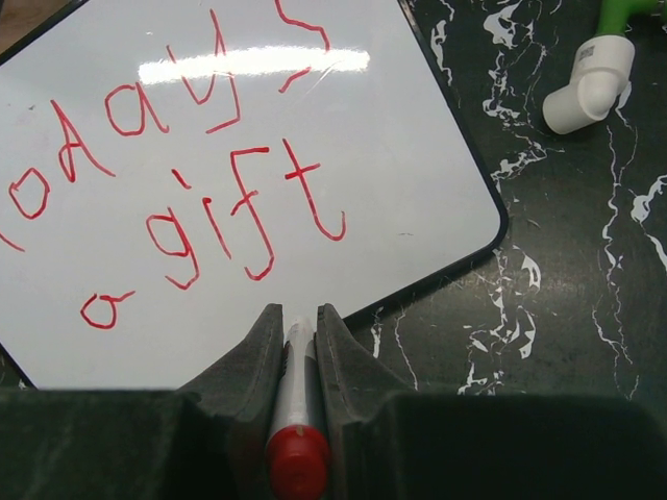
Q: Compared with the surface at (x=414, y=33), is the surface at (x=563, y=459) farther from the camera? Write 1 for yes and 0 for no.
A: 0
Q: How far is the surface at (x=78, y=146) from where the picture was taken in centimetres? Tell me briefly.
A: Somewhere near 32.1 cm.
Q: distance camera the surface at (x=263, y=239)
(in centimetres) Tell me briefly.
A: It's about 34.0 cm away.
